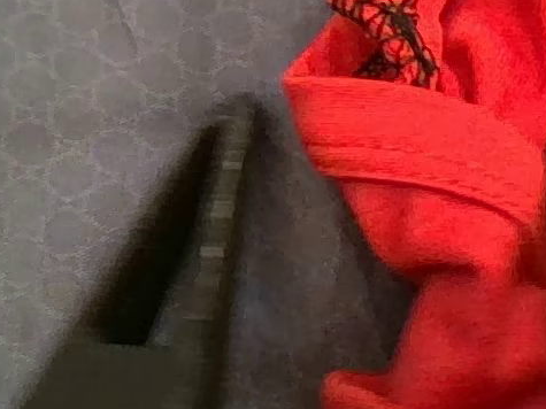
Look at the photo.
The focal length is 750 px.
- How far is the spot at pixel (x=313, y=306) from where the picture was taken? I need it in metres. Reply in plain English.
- 0.122 metres.
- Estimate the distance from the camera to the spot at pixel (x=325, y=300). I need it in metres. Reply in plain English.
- Estimated at 0.122 metres.
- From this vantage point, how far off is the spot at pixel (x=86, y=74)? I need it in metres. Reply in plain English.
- I'd estimate 0.117 metres.
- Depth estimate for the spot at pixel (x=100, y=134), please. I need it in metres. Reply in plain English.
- Its depth is about 0.117 metres.
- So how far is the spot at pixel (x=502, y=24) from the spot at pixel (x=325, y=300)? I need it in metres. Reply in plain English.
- About 0.051 metres.
